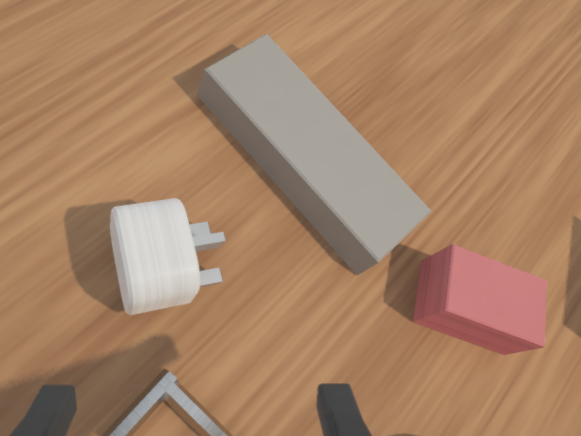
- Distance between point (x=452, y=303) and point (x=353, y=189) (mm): 68 millimeters
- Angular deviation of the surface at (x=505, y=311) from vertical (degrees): 90 degrees
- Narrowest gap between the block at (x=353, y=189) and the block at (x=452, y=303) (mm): 17 millimeters
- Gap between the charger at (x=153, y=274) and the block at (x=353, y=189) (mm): 46 millimeters
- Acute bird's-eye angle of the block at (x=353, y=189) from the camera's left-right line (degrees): 46 degrees
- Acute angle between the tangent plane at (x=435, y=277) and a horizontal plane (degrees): 90 degrees
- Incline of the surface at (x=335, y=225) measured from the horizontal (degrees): 90 degrees
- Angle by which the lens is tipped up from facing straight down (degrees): 30 degrees
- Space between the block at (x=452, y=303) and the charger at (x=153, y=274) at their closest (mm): 98 millimeters
